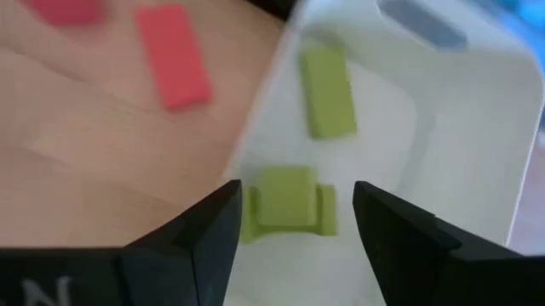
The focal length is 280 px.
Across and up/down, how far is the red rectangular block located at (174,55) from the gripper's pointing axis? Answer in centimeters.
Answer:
It's 7 centimeters left and 5 centimeters up.
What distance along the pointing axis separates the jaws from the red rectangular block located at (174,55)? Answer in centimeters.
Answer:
Approx. 8 centimeters.
